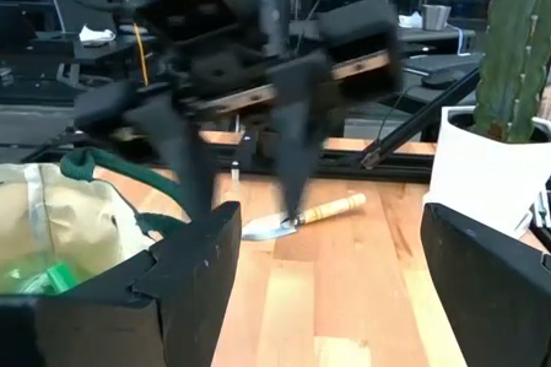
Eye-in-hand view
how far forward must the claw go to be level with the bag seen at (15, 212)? 5.9 in.
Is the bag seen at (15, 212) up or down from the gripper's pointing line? Down.
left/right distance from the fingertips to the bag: 8.2 in left.
